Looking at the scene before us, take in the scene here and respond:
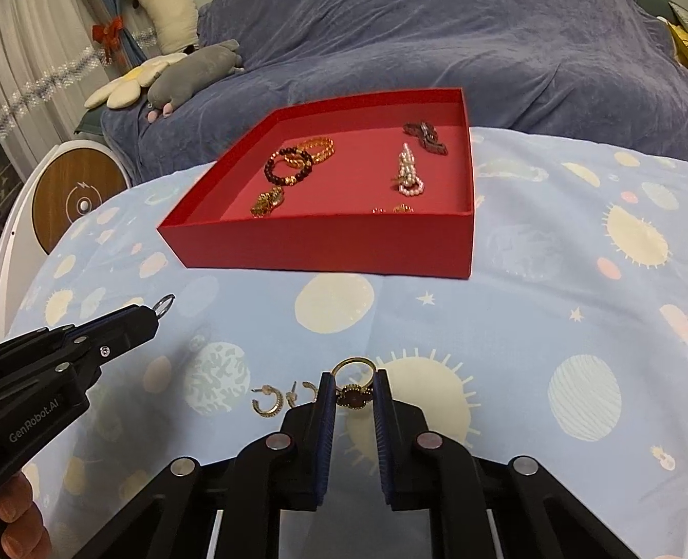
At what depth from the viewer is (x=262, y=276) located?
230 millimetres

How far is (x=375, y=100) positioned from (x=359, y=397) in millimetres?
331

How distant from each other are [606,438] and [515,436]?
5.3 centimetres

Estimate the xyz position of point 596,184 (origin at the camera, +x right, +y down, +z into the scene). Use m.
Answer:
(0.236, -0.095, 0.217)

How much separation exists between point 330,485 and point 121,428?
159 millimetres

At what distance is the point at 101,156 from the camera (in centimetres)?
88.0

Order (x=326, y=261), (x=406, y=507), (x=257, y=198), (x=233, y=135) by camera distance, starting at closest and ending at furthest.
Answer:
(x=406, y=507), (x=326, y=261), (x=257, y=198), (x=233, y=135)

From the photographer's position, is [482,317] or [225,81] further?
[225,81]

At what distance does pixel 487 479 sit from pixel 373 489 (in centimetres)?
7.5

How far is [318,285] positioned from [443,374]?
101mm

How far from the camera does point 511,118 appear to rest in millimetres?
614

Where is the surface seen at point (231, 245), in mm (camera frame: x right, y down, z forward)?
(-82, -25, 221)

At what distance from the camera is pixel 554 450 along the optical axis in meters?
0.108

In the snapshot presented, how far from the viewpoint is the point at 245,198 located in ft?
1.046

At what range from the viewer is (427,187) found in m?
0.254

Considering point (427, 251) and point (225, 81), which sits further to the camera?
point (225, 81)

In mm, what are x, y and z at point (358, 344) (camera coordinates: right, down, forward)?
(8, 36, 174)

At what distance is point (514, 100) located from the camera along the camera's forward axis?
0.589 m

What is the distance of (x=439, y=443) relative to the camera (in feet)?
0.244

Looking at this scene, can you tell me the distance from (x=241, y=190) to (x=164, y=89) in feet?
3.335

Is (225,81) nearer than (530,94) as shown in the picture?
No

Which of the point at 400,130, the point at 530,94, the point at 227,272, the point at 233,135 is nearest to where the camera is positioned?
the point at 227,272

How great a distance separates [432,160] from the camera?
0.282 metres
